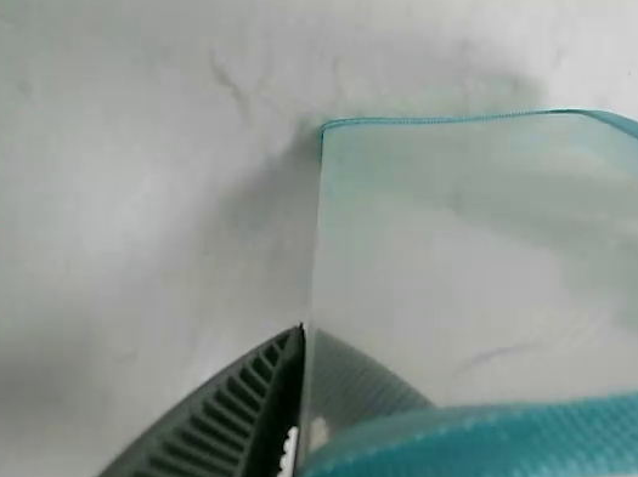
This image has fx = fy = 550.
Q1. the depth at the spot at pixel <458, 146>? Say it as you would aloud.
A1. eight inches

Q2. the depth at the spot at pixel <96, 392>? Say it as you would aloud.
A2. eleven inches

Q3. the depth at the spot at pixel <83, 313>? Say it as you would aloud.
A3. eleven inches

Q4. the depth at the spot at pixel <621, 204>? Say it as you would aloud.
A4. eight inches

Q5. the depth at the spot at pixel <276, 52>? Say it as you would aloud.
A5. ten inches

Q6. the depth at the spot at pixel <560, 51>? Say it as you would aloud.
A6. ten inches

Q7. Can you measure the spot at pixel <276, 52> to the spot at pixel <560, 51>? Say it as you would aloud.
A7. five inches

